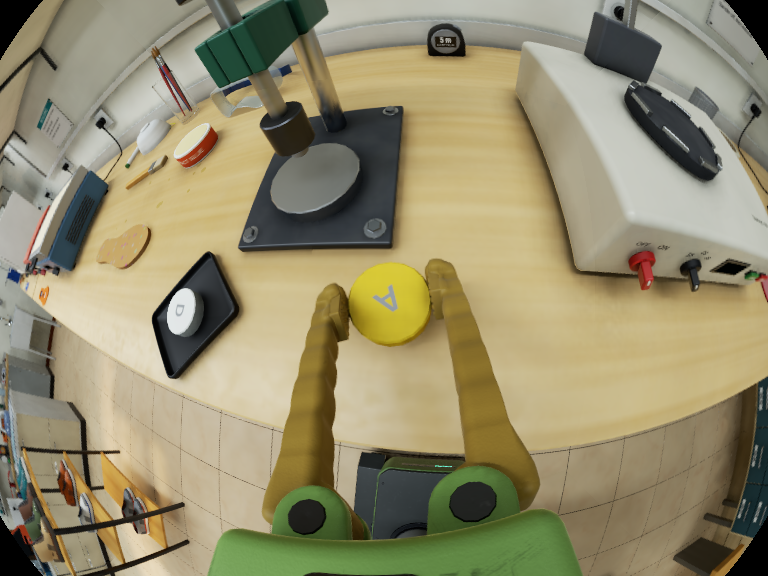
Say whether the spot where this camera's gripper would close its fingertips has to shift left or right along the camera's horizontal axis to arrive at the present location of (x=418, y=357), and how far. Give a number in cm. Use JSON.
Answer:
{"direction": "right", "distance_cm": 2.5}

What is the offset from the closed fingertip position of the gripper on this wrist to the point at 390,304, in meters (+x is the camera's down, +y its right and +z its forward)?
(0.009, 0.002, -0.007)

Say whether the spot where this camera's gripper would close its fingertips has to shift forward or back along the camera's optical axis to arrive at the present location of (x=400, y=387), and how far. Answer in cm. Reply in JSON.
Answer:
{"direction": "forward", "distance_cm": 2.7}

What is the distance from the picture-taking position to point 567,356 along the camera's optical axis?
18.4 centimetres

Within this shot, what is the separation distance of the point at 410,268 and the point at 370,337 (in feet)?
0.166

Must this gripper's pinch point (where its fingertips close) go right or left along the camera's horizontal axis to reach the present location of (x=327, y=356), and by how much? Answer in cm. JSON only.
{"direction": "left", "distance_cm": 2.5}

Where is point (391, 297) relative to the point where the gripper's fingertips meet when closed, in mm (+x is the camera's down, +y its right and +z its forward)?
(4, 3, -7)

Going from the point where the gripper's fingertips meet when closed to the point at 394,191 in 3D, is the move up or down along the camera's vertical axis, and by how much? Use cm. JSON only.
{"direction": "up", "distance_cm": 9.5}

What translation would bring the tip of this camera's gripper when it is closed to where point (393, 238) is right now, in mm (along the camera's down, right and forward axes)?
(-46, 7, 67)

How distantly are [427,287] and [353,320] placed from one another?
0.165 ft

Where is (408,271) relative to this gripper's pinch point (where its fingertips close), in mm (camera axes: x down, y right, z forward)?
(-12, 14, -2)

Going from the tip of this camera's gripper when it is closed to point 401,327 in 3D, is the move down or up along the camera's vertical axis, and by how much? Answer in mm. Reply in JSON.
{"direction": "down", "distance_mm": 22}

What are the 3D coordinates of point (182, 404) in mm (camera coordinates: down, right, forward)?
(678, -1173, 1155)

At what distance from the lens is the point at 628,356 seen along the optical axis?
16.9cm

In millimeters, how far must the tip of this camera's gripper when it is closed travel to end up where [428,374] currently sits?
78

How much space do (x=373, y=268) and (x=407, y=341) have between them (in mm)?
52

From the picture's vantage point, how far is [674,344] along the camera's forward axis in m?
0.157

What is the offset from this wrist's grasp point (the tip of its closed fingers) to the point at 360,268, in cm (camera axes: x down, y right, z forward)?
(-1.9, -2.3, 6.7)

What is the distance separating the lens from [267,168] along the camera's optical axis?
298mm

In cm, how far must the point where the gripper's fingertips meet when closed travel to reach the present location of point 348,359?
7.7
